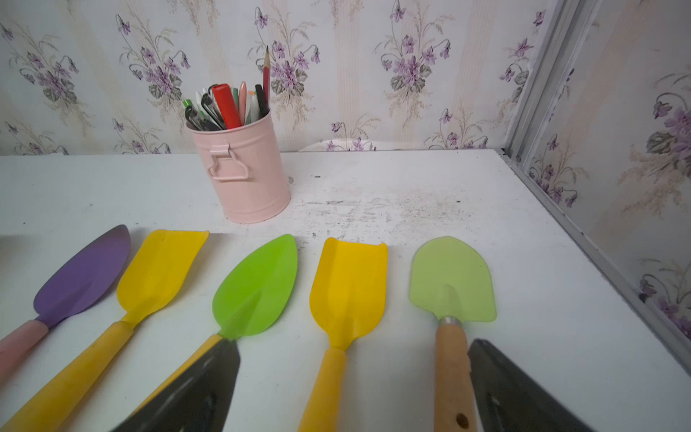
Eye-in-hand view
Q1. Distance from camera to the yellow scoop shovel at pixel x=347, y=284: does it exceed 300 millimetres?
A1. no

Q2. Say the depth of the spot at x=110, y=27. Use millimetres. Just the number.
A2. 421

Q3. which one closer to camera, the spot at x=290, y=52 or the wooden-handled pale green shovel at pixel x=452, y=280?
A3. wooden-handled pale green shovel at pixel x=452, y=280

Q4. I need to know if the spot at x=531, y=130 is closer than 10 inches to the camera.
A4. no

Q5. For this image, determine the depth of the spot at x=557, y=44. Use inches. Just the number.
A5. 15.0

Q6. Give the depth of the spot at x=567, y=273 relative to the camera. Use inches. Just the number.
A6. 9.6

